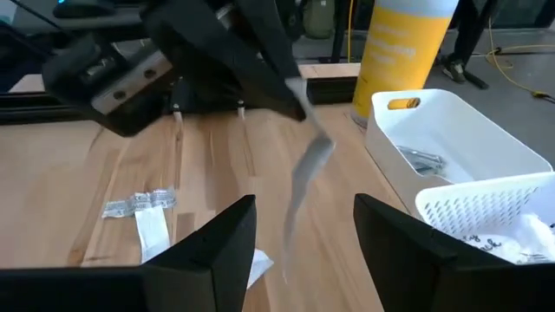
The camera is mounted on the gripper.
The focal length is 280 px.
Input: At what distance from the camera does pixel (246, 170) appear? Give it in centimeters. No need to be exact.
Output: ~39 cm
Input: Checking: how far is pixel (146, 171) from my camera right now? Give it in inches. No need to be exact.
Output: ~15 in
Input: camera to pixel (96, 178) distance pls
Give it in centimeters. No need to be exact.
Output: ~37 cm
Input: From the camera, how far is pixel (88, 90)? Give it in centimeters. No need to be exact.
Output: ~15 cm
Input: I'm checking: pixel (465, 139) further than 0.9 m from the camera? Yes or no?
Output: no
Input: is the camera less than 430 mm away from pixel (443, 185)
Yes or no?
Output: yes
